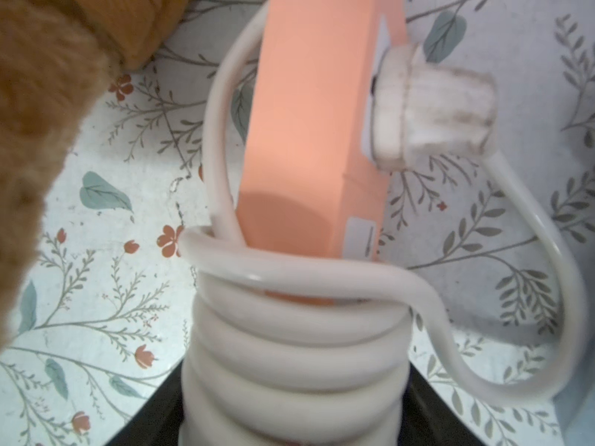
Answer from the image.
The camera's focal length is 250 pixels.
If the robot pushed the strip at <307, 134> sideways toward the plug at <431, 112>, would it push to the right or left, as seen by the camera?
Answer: right
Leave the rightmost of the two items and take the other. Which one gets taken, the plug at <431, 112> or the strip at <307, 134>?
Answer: the strip
